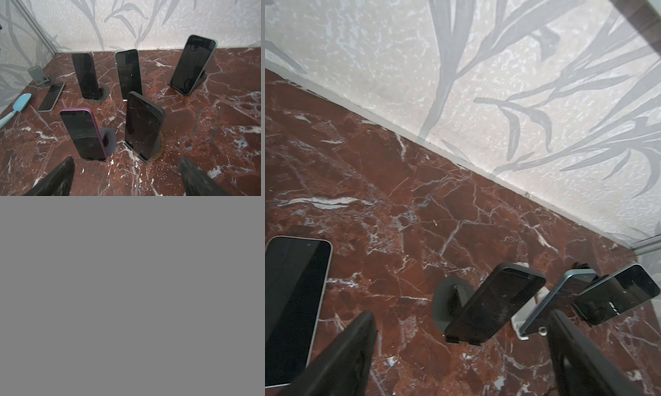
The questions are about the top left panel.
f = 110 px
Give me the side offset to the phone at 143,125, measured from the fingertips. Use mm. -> Right: 34 millimeters
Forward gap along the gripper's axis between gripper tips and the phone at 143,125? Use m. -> Approx. 0.098 meters
